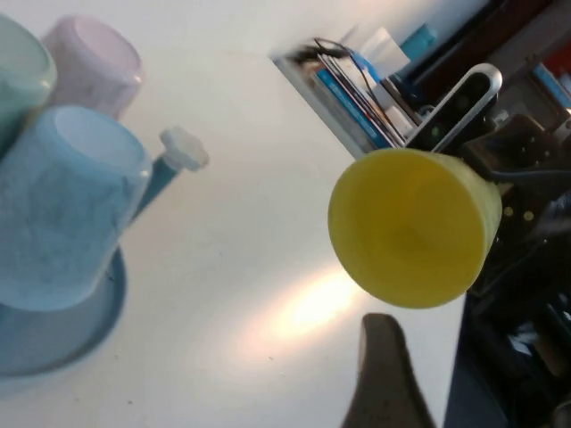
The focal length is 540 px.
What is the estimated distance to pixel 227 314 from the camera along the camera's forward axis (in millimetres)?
498

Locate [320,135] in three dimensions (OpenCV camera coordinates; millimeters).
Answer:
(76, -167, 1054)

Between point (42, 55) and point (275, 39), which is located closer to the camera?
point (42, 55)

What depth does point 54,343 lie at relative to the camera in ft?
1.156

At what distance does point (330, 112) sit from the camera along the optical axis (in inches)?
45.46

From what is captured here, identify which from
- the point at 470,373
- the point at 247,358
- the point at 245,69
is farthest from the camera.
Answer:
the point at 470,373

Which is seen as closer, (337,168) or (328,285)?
(328,285)

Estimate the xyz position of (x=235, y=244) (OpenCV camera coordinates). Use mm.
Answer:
(-51, 26, 583)

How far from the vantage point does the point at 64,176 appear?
0.265 m

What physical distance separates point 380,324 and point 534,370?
281.0cm

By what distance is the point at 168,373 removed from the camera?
0.405m

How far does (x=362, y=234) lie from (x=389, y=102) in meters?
1.197

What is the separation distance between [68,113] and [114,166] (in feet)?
0.121

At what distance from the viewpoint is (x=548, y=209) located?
356 mm

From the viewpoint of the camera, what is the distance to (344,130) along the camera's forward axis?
3.778 feet

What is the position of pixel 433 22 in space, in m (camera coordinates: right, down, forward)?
(0.517, -0.681, 1.859)

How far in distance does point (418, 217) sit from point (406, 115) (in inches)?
47.19

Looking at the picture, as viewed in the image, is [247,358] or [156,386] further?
[247,358]

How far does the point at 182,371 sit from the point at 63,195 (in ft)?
0.650

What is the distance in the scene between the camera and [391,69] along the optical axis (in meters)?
1.569

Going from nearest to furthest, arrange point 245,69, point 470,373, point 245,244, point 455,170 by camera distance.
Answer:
point 455,170 < point 245,244 < point 245,69 < point 470,373

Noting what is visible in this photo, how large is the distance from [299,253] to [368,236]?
14.97 inches

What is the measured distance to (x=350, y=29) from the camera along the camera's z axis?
1.300m
